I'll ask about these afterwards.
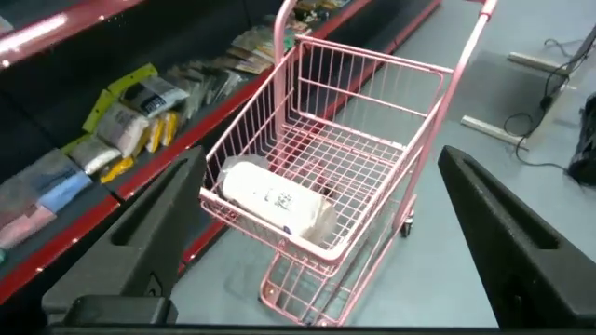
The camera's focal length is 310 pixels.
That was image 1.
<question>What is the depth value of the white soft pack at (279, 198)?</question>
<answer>~0.49 meters.</answer>
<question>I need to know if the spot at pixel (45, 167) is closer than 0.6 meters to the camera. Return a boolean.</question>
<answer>False</answer>
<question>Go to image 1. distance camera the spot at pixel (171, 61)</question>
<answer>~1.08 meters.</answer>
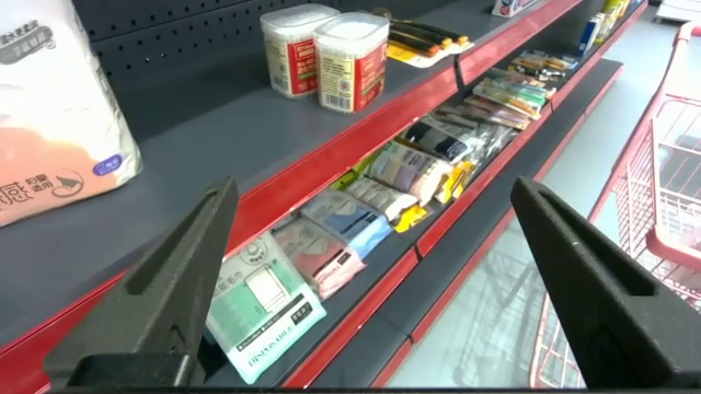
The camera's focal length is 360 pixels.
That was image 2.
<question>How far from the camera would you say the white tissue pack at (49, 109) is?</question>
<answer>~0.26 meters.</answer>
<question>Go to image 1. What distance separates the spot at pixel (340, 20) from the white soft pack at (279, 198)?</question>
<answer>~1.07 meters.</answer>
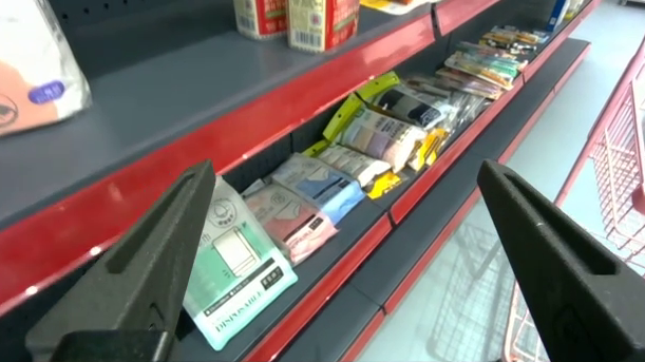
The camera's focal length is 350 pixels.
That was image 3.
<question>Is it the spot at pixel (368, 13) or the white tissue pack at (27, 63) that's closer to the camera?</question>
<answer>The white tissue pack at (27, 63).</answer>
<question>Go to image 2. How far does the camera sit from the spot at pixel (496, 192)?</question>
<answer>~1.42 meters.</answer>
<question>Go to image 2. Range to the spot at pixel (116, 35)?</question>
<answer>~0.47 meters.</answer>
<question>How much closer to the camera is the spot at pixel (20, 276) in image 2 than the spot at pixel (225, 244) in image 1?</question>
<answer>0.98 meters.</answer>
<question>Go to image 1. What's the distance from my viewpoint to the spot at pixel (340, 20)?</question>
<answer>~1.28 meters.</answer>
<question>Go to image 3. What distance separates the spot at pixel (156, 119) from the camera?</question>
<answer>~0.27 meters.</answer>
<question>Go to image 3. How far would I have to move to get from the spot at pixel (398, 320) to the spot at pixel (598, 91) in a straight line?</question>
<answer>~1.99 meters.</answer>
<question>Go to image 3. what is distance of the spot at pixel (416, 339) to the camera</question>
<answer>~1.05 meters.</answer>
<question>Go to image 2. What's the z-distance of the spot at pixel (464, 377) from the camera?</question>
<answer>~1.09 meters.</answer>
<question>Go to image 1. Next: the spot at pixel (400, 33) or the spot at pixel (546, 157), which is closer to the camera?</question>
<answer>The spot at pixel (546, 157).</answer>
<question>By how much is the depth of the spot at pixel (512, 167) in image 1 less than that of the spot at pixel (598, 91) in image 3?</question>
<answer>0.79 meters.</answer>
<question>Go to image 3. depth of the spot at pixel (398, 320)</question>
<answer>~1.09 meters.</answer>
